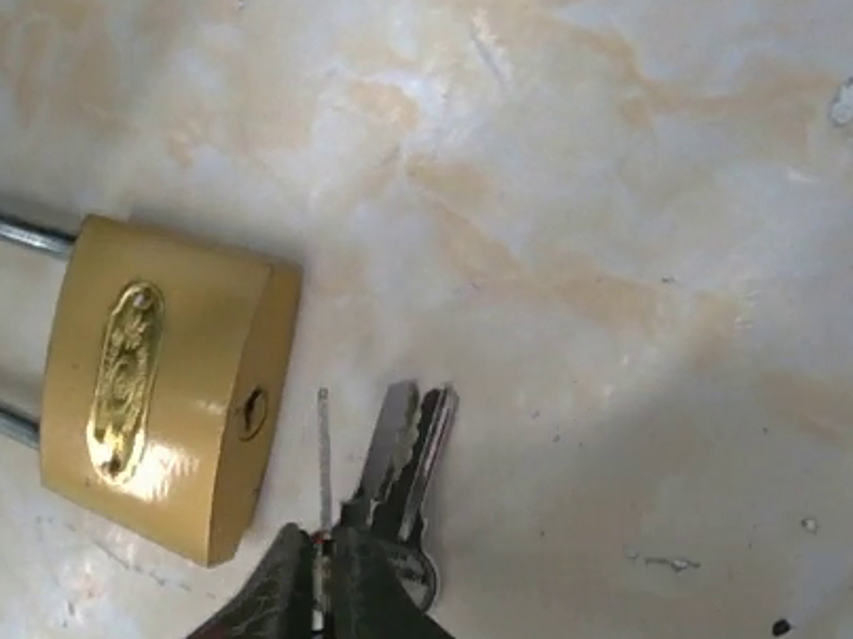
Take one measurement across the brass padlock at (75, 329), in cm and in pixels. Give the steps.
True size ≈ 5.1 cm
Opposite edges: (40, 469), (104, 219)
Size in pixels = √((104 − 40)² + (469 − 219)²) = 258 px
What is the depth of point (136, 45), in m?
0.18
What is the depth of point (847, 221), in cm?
12.2
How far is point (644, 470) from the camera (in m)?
0.14
